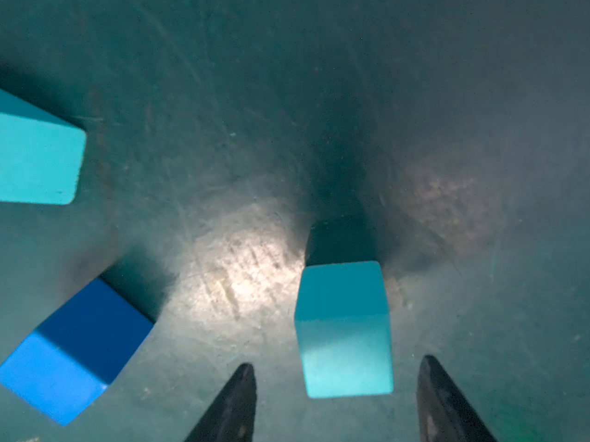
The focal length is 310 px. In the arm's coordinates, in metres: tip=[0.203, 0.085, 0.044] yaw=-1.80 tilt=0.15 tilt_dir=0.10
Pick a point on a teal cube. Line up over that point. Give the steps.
Teal cube: at (343, 329)
Spot straight below the gripper: (326, 360)
Gap right in the image ≈ 0.005 m
Gap up in the image ≈ 0.011 m
Image right, in the arm's axes = (cos(yaw), sin(yaw)) = (cos(-1.80), sin(-1.80)) = (-0.227, -0.974)
Image up, in the arm's axes = (-sin(yaw), cos(yaw)) = (0.974, -0.227)
Move = gap right × image right + gap up × image up = 0.005 × (-0.227, -0.974) + 0.011 × (0.974, -0.227) = (0.010, -0.007) m
Target = tip + move = (0.203, 0.085) + (0.010, -0.007) = (0.213, 0.078) m
Distance to move = √(0.010² + (-0.007)²) = 0.012 m
Lined up to begin with (within 0.02 m)? 0.012 < 0.02, so yes
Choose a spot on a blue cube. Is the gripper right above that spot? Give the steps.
Blue cube: at (73, 353)
Spot straight below the gripper: (326, 360)
Gap right in the image ≈ -0.086 m
Gap up in the image ≈ -0.002 m
Image right, in the arm's axes = (cos(yaw), sin(yaw)) = (cos(-1.80), sin(-1.80)) = (-0.227, -0.974)
Image up, in the arm's axes = (-sin(yaw), cos(yaw)) = (0.974, -0.227)
Move = gap right × image right + gap up × image up = -0.086 × (-0.227, -0.974) + (-0.002) × (0.974, -0.227) = (0.018, 0.084) m
Target = tip + move = (0.203, 0.085) + (0.018, 0.084) = (0.221, 0.169) m
Distance to move = √(0.018² + 0.084²) = 0.086 m
Lined up (within 0.02 m)? 0.086 ≥ 0.02, so no
